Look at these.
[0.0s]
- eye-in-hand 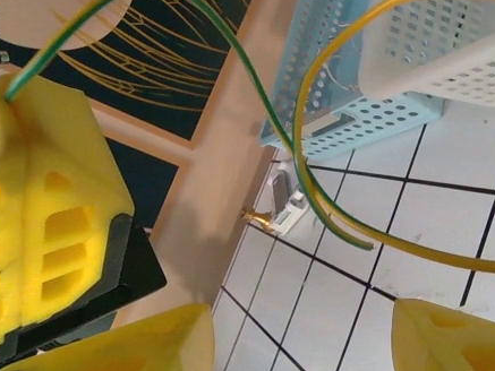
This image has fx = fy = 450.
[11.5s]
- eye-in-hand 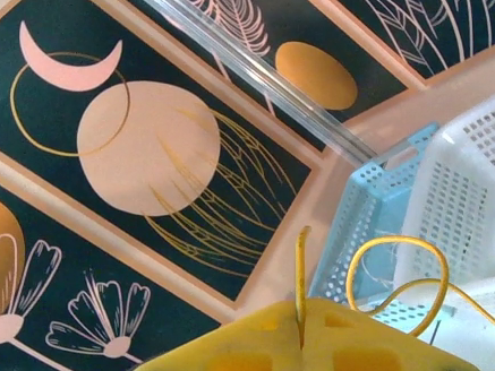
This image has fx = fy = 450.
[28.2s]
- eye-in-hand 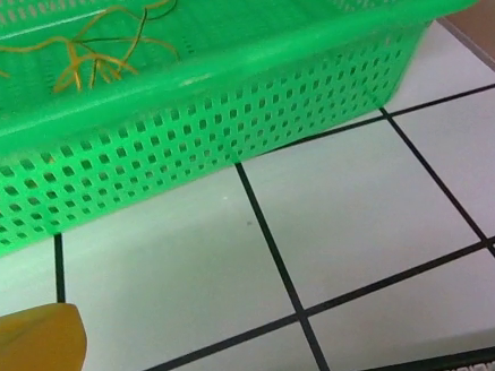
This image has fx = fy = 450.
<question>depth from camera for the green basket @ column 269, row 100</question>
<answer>approximately 207 millimeters</answer>
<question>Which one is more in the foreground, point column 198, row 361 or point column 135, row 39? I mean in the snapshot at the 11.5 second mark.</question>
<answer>point column 198, row 361</answer>
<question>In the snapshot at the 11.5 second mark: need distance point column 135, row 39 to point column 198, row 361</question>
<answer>approximately 853 millimeters</answer>
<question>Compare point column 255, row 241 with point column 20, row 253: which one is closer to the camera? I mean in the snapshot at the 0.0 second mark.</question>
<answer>point column 20, row 253</answer>
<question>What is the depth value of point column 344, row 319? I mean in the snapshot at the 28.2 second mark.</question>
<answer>approximately 197 millimeters</answer>
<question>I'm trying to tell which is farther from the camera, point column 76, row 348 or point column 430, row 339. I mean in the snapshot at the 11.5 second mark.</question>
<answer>point column 76, row 348</answer>
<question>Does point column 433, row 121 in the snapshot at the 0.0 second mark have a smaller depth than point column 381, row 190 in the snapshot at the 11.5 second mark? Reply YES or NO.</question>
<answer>YES</answer>
